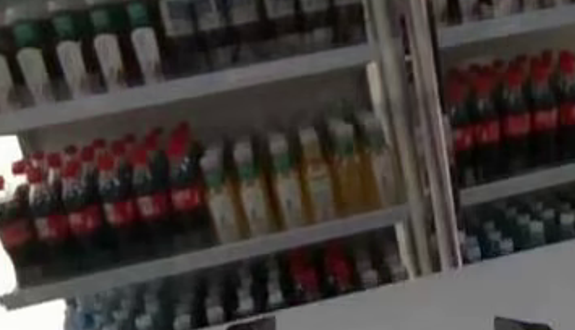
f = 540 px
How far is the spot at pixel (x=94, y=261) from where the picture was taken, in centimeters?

118.9cm

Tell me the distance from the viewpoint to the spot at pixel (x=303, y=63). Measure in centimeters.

113.2cm

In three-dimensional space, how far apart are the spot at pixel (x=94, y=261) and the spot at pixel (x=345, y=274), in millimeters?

546mm

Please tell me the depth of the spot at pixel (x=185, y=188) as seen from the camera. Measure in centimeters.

116.4cm

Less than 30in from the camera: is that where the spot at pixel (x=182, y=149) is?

no

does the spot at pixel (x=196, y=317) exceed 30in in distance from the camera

yes

